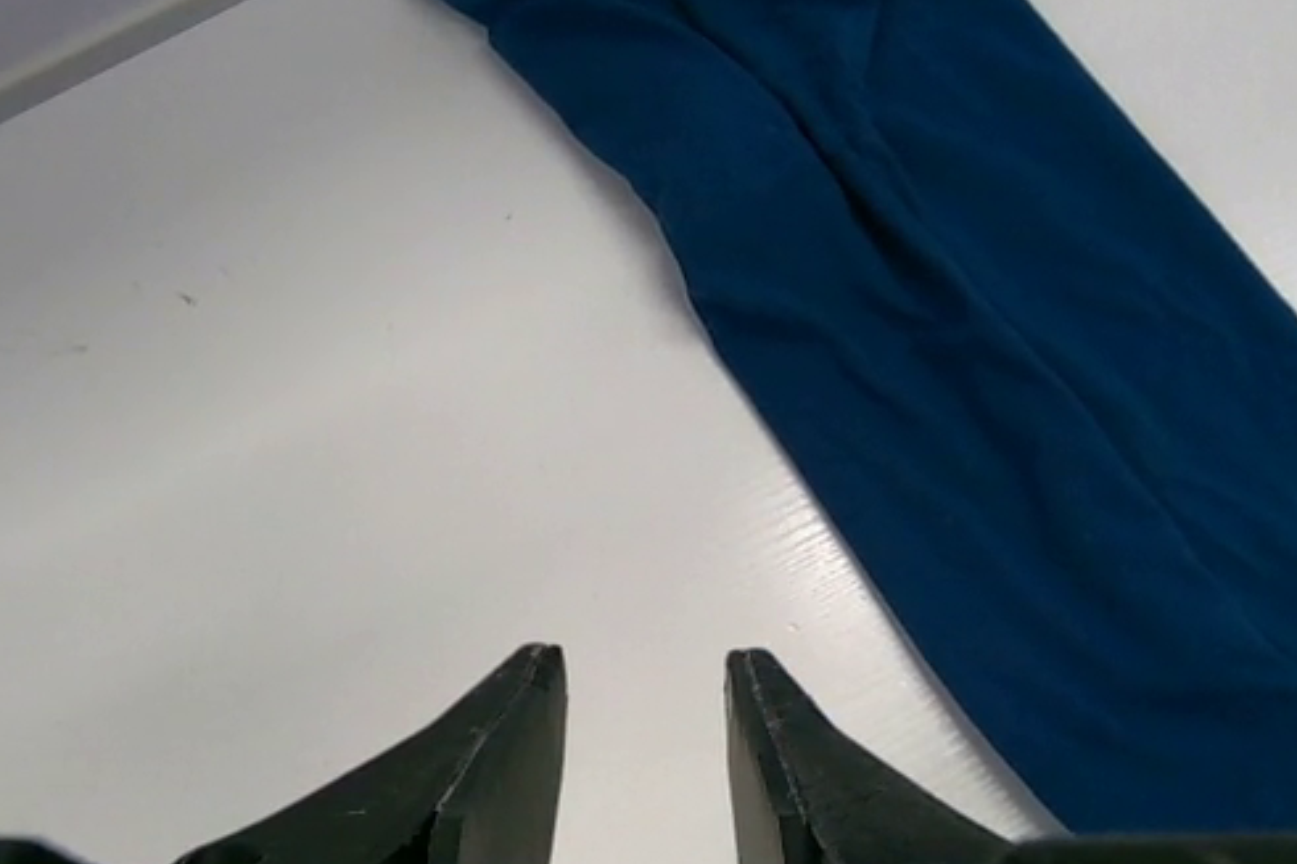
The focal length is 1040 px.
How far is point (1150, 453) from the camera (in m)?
0.356
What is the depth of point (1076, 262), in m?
0.381
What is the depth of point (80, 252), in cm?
45.2
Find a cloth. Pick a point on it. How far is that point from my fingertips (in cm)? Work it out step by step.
Where the fingertips would meet: at (637, 666), depth: about 14.9 cm
Cloth: at (1126, 505), depth: about 34.7 cm
Ahead = object depth - fingertip depth = 34.7 - 14.9 = 19.8 cm
Right of the fingertips: about 15.7 cm
Down from the fingertips: about -3.2 cm
Straight-line distance = sqrt(ahead^2 + right^2 + down^2) = sqrt(19.8^2 + 15.7^2 + (-3.2)^2) = 25.5 cm
